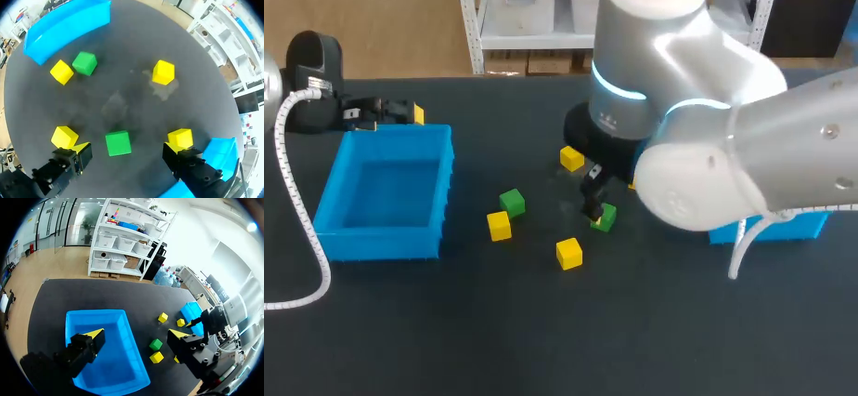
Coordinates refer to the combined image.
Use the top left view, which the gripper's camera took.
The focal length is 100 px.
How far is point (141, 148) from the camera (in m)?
0.149
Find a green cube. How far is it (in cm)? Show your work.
Position in the image: (117, 143)
Edges: (106, 145), (129, 141)
Apparent size = √((129 − 106)² + (145 − 141)²) = 23 px
True size ≈ 3.0 cm
Depth = focal length × true size ÷ apparent size = 100 × 3.0 ÷ 23 = 13.0 cm
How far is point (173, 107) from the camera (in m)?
0.163
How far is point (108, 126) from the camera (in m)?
0.149
